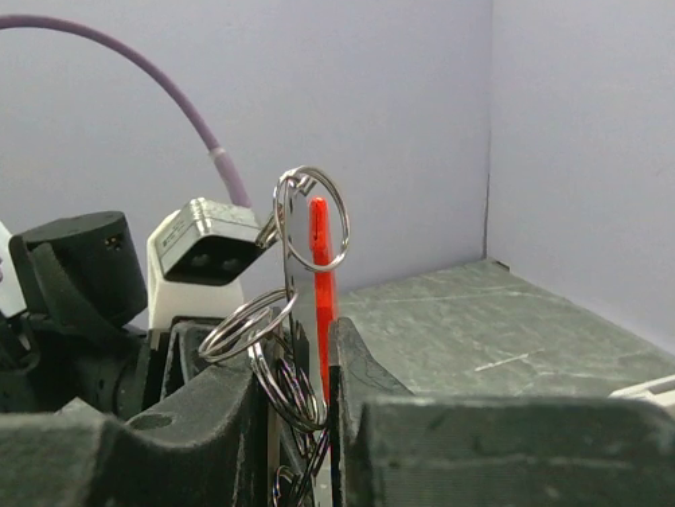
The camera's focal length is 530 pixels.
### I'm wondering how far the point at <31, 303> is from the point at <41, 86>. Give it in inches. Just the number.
17.3

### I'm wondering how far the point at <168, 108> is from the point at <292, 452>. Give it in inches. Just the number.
26.3

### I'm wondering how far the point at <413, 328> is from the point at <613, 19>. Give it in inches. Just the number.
18.6

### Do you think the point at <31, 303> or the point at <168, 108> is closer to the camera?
point at <31, 303>

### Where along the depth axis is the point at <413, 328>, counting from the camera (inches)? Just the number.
29.6

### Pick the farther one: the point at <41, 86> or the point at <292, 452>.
point at <41, 86>

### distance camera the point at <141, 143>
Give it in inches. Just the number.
27.7

